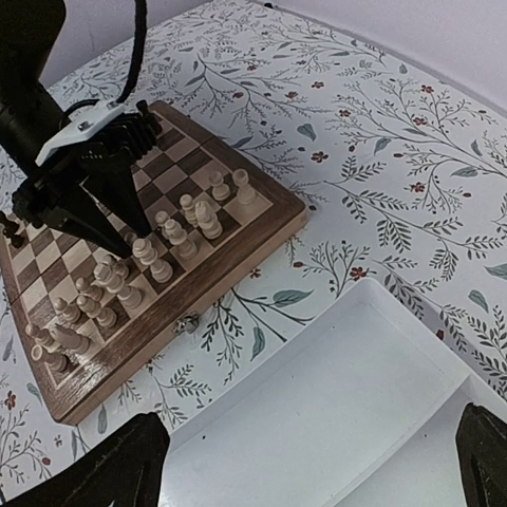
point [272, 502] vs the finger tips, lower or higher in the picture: lower
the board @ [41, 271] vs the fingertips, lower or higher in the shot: higher
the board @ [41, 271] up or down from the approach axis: down
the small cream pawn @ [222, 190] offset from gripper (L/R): 75 millimeters to the left
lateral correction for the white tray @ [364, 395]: right
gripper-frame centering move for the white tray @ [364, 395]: 42 millimeters to the right / 111 millimeters down
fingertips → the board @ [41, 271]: 339 millimeters
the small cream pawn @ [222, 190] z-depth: 318 millimeters
